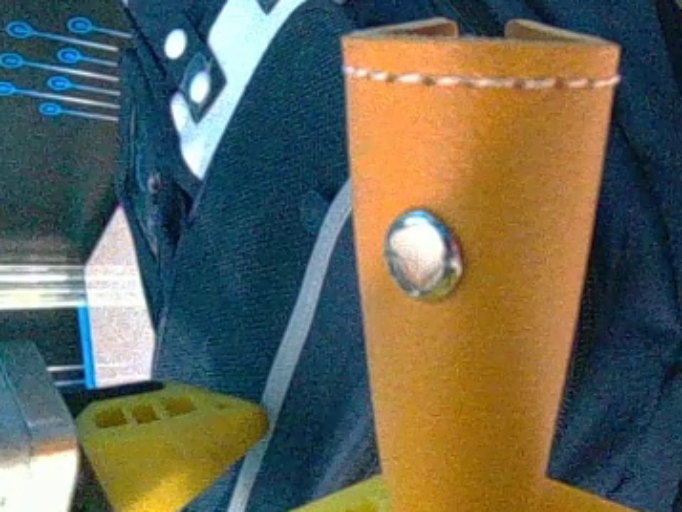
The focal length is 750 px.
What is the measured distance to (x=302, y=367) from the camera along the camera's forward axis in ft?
0.855

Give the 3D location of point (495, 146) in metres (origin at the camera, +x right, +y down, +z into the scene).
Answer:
(0.010, -0.007, 0.049)

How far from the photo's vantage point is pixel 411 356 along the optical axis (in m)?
0.057

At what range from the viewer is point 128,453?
25.5 centimetres

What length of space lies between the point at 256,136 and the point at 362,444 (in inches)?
5.02

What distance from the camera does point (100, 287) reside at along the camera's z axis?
86.5 centimetres

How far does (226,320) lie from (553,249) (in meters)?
0.264

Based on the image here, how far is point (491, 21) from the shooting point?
23.0cm

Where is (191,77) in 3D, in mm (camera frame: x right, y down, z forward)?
(-66, -81, 346)

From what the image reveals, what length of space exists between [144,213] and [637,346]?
1.128 feet

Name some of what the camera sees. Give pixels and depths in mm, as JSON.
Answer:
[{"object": "metal snap", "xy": [425, 255], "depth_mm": 53}]

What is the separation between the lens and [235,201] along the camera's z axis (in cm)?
30.2

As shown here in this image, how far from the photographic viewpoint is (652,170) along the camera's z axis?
190mm

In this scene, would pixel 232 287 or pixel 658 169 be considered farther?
pixel 232 287

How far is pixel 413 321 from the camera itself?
0.183 feet

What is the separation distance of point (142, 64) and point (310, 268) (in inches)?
7.86

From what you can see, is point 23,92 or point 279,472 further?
point 23,92

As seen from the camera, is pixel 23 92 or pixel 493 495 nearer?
pixel 493 495
